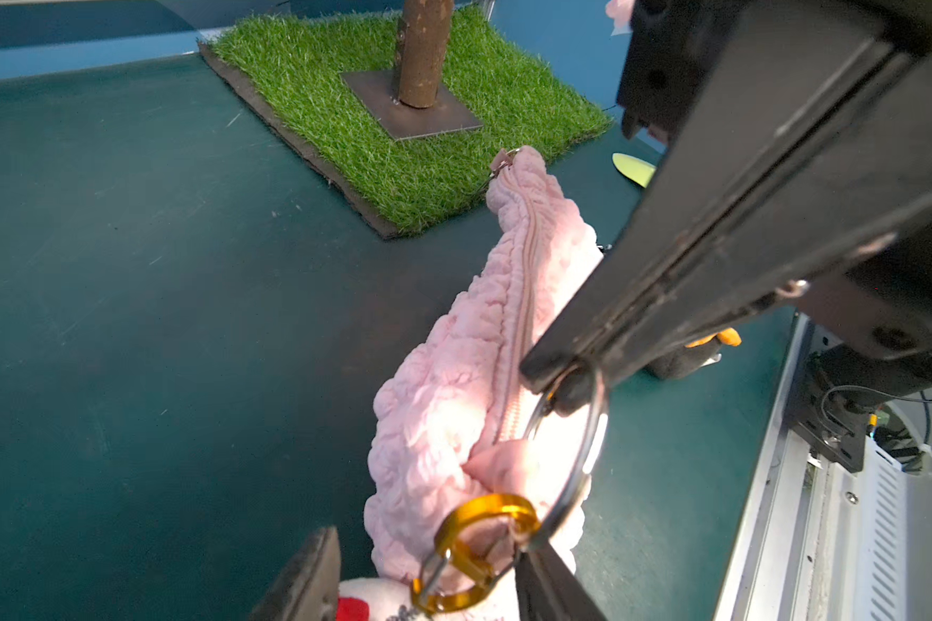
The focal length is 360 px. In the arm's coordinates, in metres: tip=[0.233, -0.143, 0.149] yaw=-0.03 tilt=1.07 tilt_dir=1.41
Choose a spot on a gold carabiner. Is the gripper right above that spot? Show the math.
Gold carabiner: pixel (495, 505)
Going straight down, the gripper lands at: (422, 529)
Error right in the image ≈ 0.017 m
Error up in the image ≈ 0.005 m
Image right, in the arm's axes = (cos(yaw), sin(yaw)) = (cos(-0.03), sin(-0.03)) = (1.000, -0.030)
Image up, in the arm's axes = (-sin(yaw), cos(yaw)) = (0.030, 1.000)
Move = error right × image right + error up × image up = 0.017 × (1.000, -0.030) + 0.005 × (0.030, 1.000) = (0.017, 0.004) m
New position = tip + move = (0.233, -0.143) + (0.017, 0.004) = (0.250, -0.139) m
Distance to move = √(0.017² + 0.004²) = 0.017 m
Lined up (within 0.02 m)? 0.017 < 0.02, so yes
